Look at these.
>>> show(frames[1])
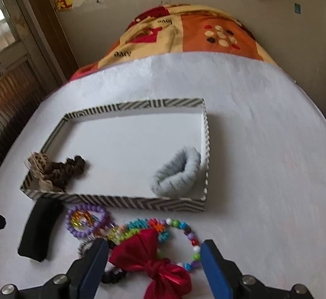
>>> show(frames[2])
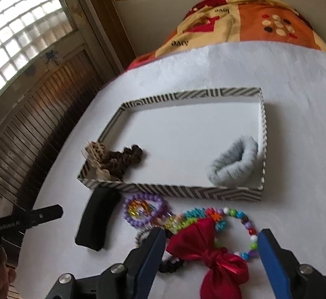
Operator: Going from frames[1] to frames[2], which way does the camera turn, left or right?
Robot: left
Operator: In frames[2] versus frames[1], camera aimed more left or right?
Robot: left
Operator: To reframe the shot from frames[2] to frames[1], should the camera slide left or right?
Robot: right
